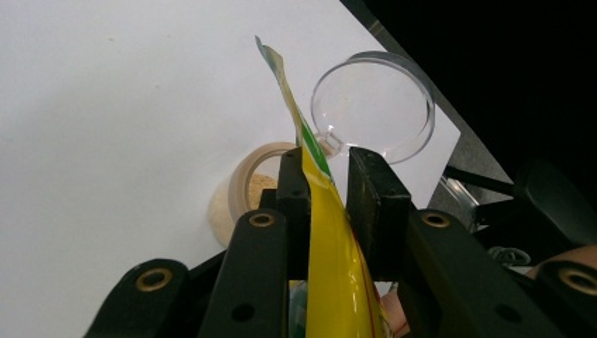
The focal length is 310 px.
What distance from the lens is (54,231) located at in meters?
0.224

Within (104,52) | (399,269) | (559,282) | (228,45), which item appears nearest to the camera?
(559,282)

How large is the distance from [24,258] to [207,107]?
0.603 feet

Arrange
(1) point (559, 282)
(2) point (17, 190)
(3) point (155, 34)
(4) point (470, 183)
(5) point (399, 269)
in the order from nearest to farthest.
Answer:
(1) point (559, 282) < (5) point (399, 269) < (2) point (17, 190) < (3) point (155, 34) < (4) point (470, 183)

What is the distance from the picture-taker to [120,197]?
0.249 m

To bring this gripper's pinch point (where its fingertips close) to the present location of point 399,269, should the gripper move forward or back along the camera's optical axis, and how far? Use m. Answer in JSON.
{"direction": "back", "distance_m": 0.028}

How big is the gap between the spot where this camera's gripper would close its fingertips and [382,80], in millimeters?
97

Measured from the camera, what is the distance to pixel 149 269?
62 millimetres

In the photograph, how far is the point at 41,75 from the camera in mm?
247

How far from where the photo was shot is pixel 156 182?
264 mm

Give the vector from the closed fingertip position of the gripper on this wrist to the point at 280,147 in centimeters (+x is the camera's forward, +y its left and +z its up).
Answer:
(11.0, 2.3, 1.8)

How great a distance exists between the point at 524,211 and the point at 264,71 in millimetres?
346

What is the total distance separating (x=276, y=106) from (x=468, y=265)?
29.8cm

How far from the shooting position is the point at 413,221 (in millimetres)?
75

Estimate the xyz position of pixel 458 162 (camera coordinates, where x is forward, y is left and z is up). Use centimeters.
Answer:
(147.0, -77.1, 3.2)

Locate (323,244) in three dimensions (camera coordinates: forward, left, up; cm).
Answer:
(7.9, -0.6, -1.9)

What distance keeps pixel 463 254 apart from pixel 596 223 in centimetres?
45.0

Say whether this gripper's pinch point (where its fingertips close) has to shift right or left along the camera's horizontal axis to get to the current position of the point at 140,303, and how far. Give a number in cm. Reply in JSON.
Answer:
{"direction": "left", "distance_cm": 3.8}

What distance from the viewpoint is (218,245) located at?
0.897 feet

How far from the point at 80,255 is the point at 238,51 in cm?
24.3

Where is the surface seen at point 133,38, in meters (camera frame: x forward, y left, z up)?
(0.288, 0.157, 0.124)

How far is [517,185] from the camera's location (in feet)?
1.164

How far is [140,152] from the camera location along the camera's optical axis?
0.264 m

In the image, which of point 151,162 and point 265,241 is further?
point 151,162

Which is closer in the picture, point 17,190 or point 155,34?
point 17,190

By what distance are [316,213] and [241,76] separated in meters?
0.277
